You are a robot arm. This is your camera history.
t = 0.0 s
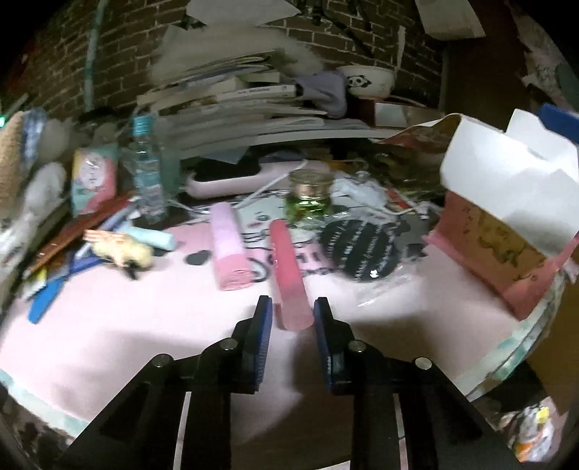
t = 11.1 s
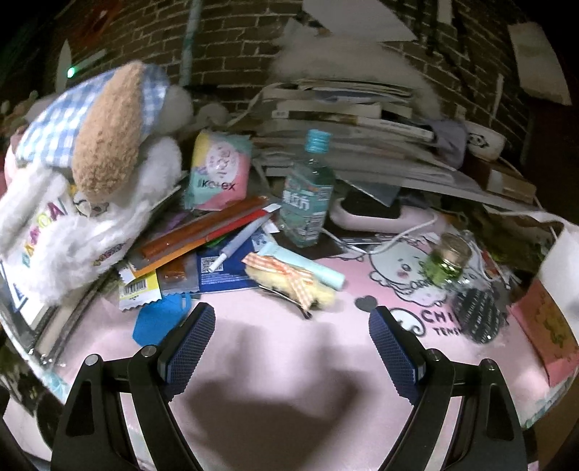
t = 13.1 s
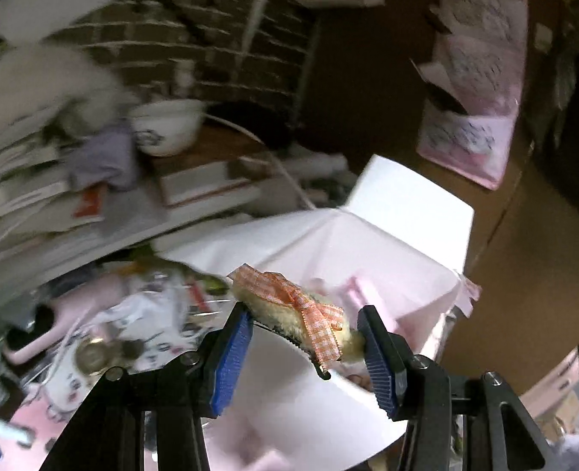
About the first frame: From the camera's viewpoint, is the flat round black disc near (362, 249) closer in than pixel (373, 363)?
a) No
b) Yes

a)

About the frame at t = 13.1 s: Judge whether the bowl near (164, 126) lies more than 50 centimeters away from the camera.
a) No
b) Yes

a)

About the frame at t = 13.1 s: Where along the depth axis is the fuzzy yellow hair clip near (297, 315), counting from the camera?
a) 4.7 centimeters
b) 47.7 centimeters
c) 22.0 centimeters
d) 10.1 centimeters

d)

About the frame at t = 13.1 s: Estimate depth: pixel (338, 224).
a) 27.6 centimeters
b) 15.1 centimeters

a)

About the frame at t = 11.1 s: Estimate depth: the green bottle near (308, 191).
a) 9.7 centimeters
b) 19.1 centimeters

b)

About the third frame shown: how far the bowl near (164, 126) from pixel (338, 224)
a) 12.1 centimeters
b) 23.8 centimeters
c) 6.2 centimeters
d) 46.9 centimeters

b)

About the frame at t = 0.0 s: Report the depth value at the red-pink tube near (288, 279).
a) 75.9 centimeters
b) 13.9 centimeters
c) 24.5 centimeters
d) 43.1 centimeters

b)

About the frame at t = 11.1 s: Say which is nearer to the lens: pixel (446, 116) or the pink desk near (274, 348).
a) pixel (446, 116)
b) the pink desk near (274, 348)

b)

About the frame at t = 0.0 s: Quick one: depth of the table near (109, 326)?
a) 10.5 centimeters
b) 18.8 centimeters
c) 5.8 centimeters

a)

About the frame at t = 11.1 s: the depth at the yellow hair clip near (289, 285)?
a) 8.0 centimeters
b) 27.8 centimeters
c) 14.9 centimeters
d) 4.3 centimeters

c)

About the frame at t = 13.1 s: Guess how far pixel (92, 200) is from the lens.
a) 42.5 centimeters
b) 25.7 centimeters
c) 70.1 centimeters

b)

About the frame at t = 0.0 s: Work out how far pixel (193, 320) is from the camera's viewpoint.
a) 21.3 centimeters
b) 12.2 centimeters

b)

